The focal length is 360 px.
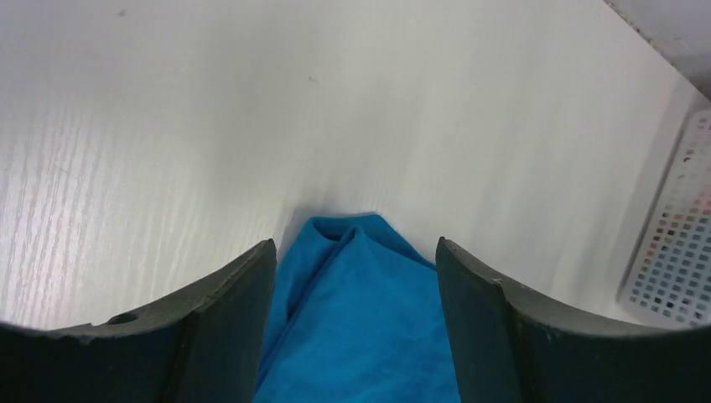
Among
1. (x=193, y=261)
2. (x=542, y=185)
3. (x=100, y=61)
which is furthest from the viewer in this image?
(x=542, y=185)

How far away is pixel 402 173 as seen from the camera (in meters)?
0.28

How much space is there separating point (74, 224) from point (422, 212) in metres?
0.23

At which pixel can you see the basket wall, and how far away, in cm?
(671, 252), 43.1 cm

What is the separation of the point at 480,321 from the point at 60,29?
22.2 centimetres

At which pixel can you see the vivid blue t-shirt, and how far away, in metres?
[360,327], 0.268 metres

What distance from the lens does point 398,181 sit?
0.915 ft

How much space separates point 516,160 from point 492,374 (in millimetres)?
282

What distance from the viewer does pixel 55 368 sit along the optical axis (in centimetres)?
4.5

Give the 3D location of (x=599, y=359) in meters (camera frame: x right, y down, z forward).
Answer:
(0.032, 0.021, 0.049)

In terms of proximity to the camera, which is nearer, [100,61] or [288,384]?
[100,61]

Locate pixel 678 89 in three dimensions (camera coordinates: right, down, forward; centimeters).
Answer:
(38.6, -13.9, 43.8)

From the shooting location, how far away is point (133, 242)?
0.673 ft

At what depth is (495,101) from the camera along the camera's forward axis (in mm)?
306

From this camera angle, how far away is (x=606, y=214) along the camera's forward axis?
1.390 ft

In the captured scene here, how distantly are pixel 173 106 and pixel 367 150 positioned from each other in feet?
0.41

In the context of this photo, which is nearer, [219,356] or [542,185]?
[219,356]

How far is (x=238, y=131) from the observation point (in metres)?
0.22

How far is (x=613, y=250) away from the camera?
450mm
